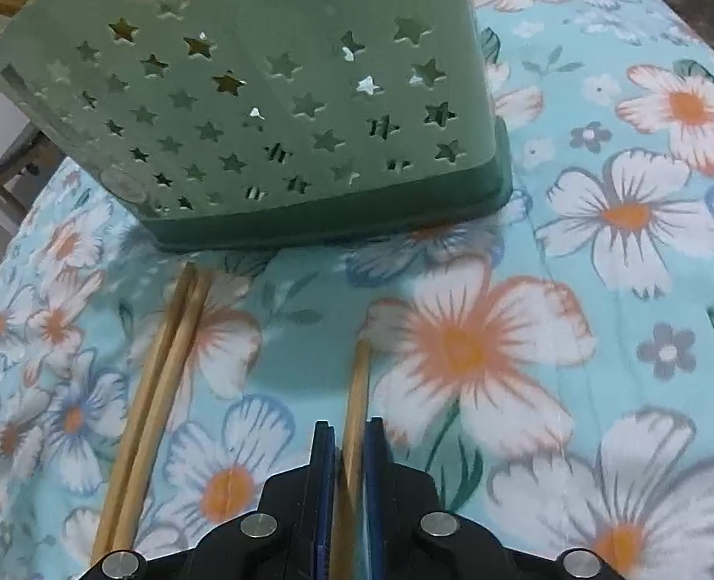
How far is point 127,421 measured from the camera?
0.506ft

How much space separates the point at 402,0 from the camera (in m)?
0.10

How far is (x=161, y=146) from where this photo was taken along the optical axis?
5.98 inches

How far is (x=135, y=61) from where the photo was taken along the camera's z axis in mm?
115

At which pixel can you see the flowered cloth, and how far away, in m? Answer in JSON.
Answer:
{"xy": [674, 357], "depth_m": 0.103}

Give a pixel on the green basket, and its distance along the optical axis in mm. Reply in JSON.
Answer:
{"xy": [267, 135], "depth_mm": 143}

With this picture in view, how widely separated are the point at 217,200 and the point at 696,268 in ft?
0.58

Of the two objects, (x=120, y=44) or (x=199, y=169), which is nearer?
(x=120, y=44)

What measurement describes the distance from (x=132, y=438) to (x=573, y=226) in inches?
6.85

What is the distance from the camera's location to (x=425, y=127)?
0.448 ft

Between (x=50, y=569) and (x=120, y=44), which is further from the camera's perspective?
(x=50, y=569)

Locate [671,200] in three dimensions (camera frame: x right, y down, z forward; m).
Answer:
(0.107, -0.033, 0.127)

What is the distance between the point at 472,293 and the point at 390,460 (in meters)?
0.06

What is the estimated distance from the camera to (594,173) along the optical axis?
0.486ft

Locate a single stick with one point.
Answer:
[342, 541]

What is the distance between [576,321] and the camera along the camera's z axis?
0.12 metres

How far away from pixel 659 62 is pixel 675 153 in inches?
2.72

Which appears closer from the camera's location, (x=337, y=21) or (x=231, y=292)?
(x=337, y=21)

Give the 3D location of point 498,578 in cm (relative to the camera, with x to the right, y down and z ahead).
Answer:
(2.3, 4.6, 6.0)

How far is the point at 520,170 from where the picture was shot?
0.17 m
